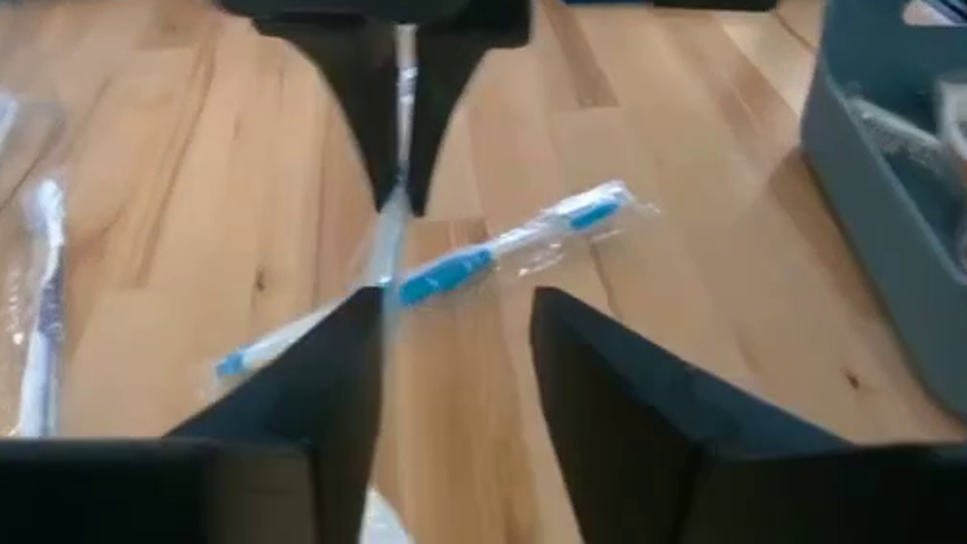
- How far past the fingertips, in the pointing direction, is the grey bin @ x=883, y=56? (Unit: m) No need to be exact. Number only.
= 0.21
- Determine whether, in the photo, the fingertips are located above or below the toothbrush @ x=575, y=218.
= Below.
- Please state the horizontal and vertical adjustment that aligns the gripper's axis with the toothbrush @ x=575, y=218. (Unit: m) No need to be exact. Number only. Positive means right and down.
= (0.06, 0.04)
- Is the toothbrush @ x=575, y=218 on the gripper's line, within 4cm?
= No.
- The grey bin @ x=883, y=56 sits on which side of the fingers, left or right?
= right
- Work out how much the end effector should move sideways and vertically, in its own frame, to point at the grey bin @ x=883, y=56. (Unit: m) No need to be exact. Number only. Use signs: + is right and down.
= (0.22, -0.02)
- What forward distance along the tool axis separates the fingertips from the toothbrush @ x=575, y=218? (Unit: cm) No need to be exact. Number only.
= 16
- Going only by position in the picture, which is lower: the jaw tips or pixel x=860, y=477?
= Pixel x=860, y=477.
